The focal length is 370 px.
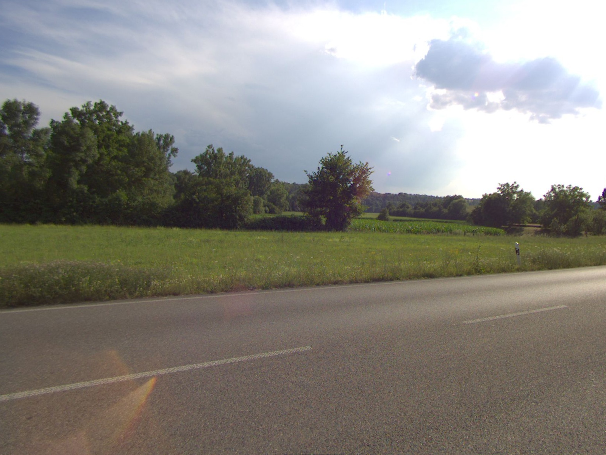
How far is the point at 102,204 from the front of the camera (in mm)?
36241

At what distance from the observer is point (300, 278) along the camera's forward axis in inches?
380

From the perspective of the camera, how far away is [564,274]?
471 inches

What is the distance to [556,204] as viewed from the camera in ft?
224

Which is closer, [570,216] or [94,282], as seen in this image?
[94,282]

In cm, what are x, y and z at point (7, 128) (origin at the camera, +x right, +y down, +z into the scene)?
(-3037, -978, 4005)

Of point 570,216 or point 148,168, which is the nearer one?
point 148,168

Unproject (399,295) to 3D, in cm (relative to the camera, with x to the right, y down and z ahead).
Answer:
(207, 139, 788)

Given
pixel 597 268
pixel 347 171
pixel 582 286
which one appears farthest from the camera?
pixel 347 171

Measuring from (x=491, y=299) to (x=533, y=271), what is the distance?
269 inches

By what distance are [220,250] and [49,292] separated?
24.6ft

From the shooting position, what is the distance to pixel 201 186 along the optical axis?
125 feet

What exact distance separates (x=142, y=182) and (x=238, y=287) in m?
34.1

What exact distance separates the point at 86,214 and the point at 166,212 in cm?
722

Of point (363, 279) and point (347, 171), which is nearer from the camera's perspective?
point (363, 279)

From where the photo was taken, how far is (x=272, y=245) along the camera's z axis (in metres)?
16.6

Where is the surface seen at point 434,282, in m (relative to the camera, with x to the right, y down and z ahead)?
(3.55, 1.41, 9.85)

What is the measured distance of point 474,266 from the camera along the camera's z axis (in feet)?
42.6

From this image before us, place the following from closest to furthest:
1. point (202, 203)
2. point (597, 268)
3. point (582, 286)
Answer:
point (582, 286) → point (597, 268) → point (202, 203)

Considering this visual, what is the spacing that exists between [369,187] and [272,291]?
3537 centimetres

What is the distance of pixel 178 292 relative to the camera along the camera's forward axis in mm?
7931

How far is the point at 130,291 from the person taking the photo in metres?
7.60

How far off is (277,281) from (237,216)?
31.1 m
